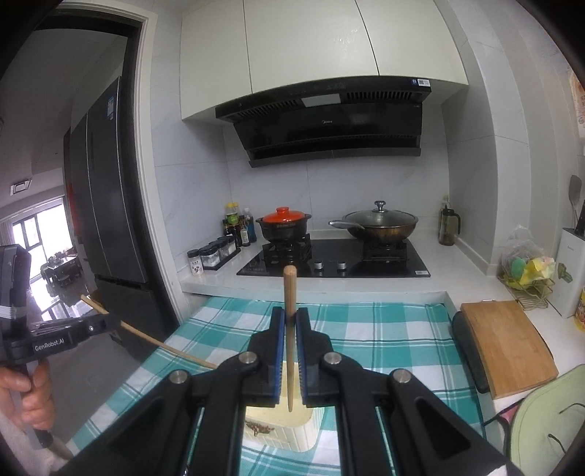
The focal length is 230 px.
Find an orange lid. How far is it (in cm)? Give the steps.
Pixel: (283, 215)
Opposite edges: (267, 214), (305, 214)
Size in pixels = 305 - 267 = 38 px
Physical size: about 16.9 cm
Distance from the camera = focal length * physical size / size in pixels = 230 * 16.9 / 38 = 102.3 cm
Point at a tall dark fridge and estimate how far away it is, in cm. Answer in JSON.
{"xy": [104, 189], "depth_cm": 80.5}
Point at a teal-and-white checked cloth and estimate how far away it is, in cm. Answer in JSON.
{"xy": [387, 338], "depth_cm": 52.8}
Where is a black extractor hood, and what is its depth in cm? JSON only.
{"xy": [358, 114], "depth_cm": 80.4}
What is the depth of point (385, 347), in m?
0.50
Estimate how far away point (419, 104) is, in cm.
67.1
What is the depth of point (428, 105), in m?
0.81
